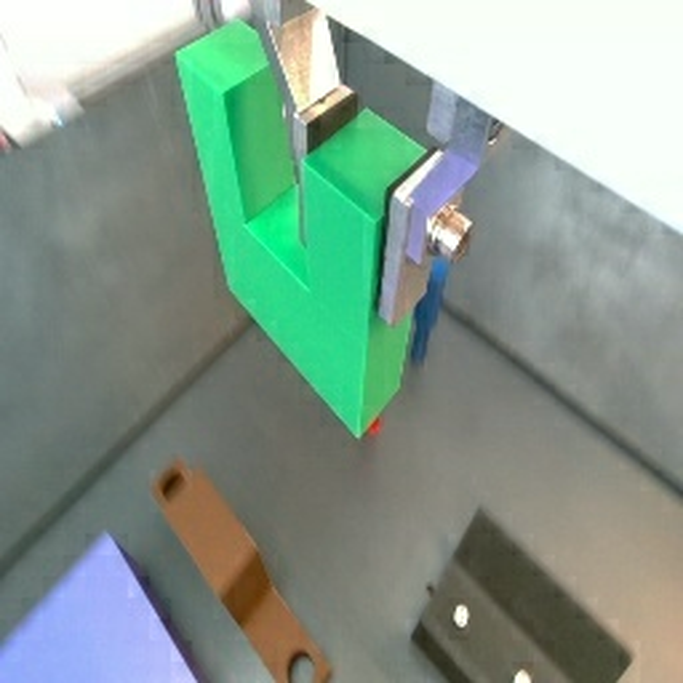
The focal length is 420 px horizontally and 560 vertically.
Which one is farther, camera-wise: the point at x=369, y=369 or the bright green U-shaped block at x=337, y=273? That's the point at x=369, y=369.
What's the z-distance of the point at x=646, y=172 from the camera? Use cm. Close to 6.0 centimetres.
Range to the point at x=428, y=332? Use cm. 40.2 centimetres or so.
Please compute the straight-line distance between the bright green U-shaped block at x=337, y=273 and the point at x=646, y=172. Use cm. Estimated: 9.8 centimetres.
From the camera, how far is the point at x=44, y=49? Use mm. Depth: 268 millimetres.
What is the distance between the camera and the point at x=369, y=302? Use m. About 0.143 metres from the camera.
